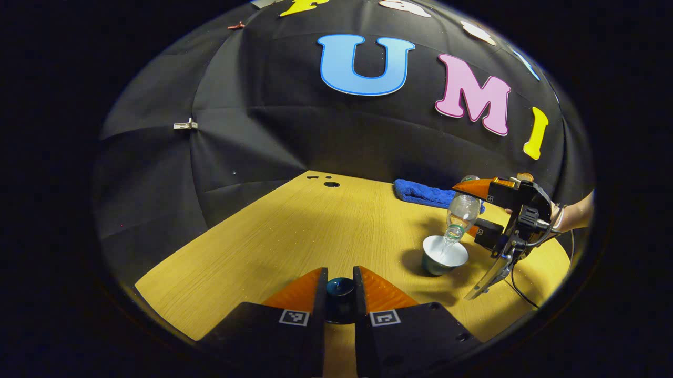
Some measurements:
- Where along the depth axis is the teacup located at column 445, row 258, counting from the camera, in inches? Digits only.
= 7.7
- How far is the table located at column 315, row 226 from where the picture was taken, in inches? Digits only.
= 12.5
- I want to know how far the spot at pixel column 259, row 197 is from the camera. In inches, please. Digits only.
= 27.3
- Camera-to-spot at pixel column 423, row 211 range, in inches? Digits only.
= 17.0
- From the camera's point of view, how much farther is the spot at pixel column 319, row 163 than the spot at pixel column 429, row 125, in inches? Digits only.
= 7.6
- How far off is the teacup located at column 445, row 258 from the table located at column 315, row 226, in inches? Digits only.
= 9.5
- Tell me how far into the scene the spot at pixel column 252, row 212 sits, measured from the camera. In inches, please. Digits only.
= 13.2
